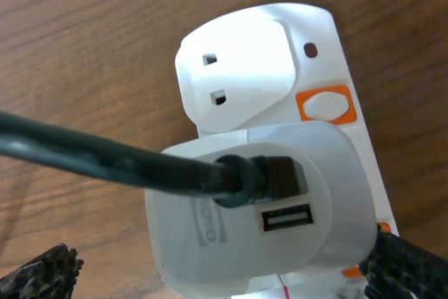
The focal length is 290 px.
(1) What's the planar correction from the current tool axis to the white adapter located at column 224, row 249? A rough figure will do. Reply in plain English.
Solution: Roughly 6 millimeters to the right and 14 millimeters up.
